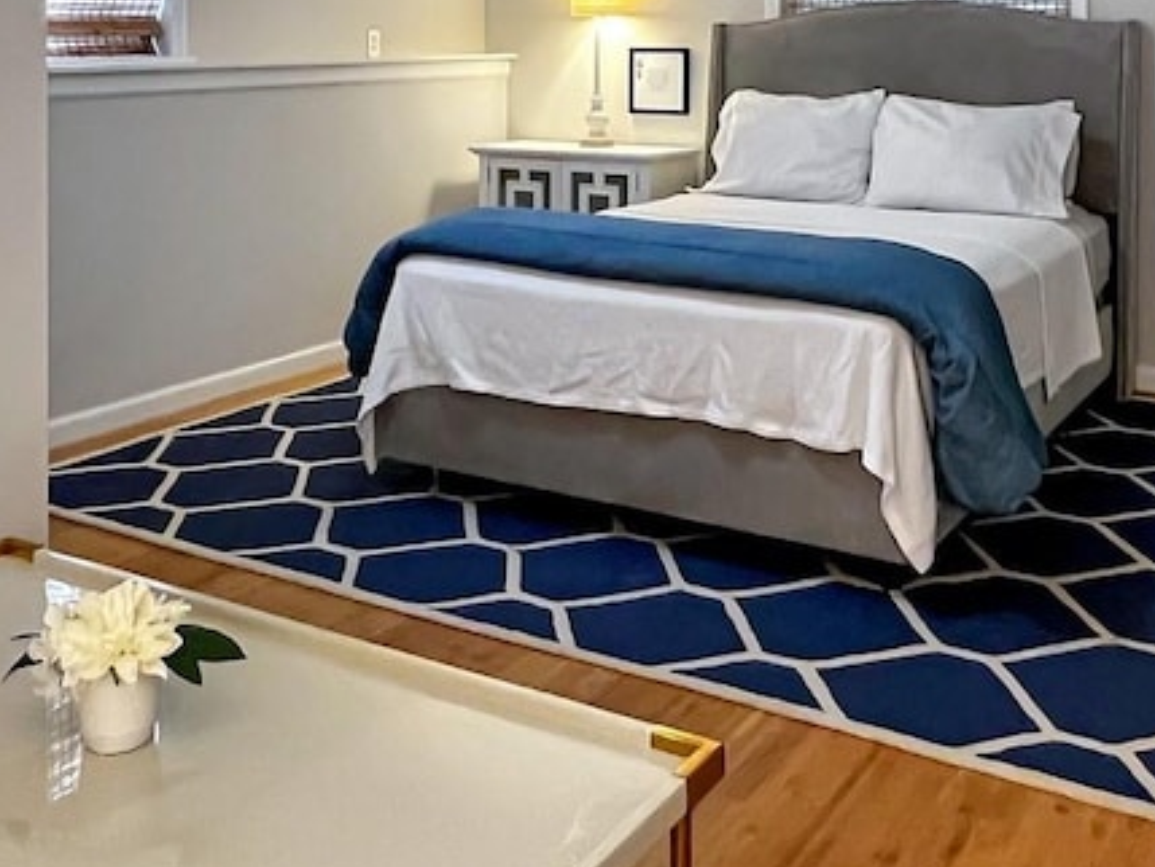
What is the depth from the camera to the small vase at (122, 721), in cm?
154.7
